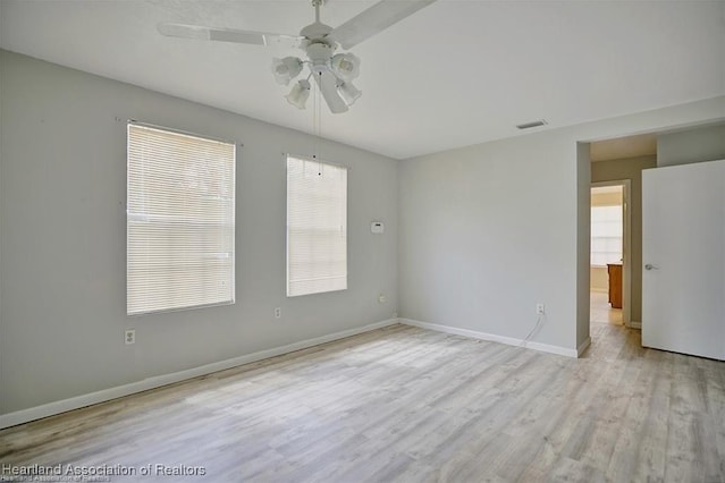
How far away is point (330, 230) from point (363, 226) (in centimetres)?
62

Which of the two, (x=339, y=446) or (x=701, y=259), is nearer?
(x=339, y=446)

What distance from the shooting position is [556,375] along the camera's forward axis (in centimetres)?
339

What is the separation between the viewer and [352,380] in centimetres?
327

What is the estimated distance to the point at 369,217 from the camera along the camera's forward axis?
5.17 m

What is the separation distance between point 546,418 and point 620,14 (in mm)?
2658

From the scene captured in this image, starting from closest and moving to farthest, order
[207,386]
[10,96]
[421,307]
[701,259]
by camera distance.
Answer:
1. [10,96]
2. [207,386]
3. [701,259]
4. [421,307]

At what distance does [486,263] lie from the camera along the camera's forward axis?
15.3 ft

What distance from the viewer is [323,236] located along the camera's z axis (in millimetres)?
4542

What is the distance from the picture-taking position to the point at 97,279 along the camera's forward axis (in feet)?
9.14

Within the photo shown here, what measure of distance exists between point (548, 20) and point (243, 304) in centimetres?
345

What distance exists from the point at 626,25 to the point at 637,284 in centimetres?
448

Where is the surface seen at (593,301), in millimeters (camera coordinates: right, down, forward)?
(5022, 1294, 7700)

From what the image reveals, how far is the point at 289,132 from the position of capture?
4.13 meters

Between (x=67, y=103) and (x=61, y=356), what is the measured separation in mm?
1899

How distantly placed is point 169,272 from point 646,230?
5.18 meters

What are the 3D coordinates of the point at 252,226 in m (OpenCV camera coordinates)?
(-1.18, -0.16, 3.78)

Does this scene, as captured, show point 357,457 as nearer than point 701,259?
Yes

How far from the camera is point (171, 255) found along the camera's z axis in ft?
10.5

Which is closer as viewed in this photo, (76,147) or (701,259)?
(76,147)

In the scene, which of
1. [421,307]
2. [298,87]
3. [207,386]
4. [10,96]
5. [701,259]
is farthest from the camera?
[421,307]

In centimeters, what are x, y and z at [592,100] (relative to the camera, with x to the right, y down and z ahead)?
(212, -130, 326)

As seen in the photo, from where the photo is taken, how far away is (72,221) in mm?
2686
